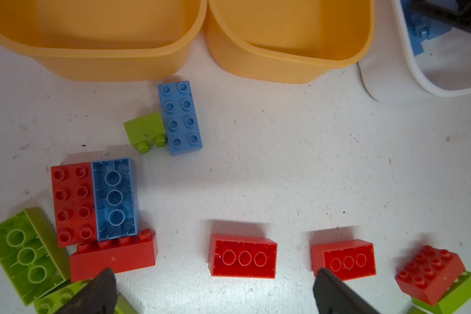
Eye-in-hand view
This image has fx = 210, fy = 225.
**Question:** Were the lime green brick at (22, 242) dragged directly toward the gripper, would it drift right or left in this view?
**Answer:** Right

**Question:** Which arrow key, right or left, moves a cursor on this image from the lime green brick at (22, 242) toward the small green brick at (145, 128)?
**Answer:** Right

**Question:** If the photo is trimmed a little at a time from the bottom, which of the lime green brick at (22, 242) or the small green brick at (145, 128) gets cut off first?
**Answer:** The lime green brick

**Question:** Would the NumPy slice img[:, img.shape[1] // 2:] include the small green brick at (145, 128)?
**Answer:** No

